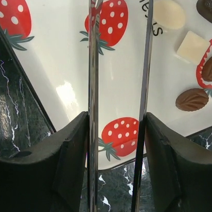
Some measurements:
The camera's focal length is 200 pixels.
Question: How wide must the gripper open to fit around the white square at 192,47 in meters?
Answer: 0.026

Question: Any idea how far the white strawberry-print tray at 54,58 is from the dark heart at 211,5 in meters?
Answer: 0.182

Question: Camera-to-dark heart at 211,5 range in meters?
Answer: 0.208

